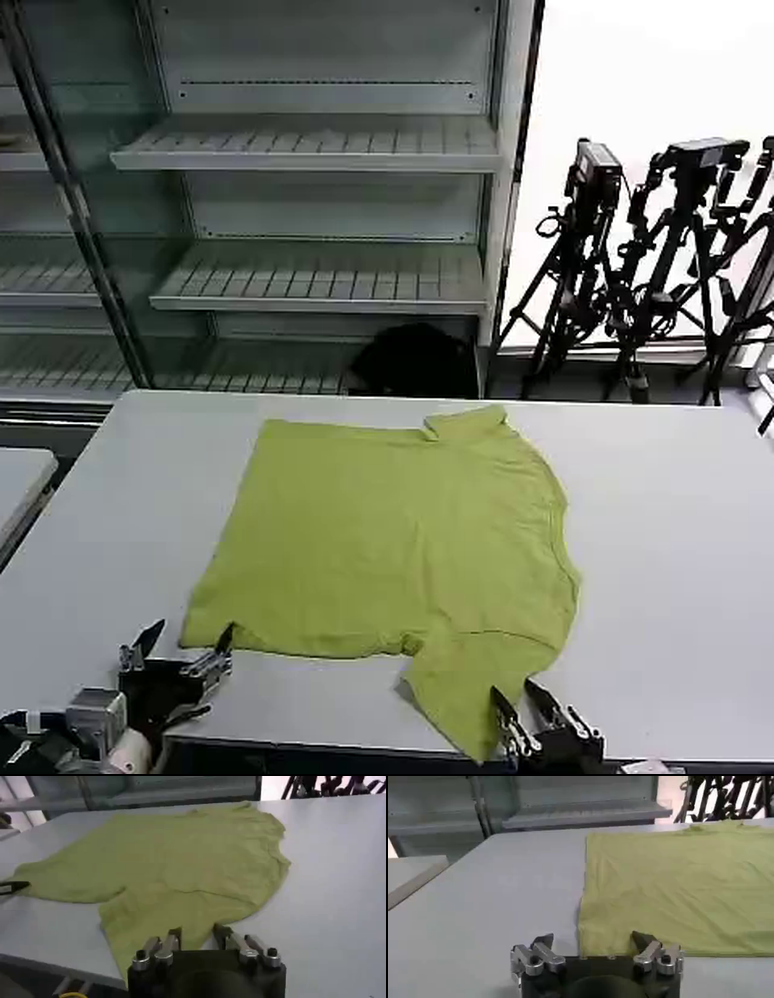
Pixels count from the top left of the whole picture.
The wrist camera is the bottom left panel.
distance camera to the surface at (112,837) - 47 cm.
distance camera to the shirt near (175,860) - 35 cm.
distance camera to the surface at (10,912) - 29 cm.
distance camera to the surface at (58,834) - 53 cm.
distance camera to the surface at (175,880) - 30 cm.
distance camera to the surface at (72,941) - 23 cm.
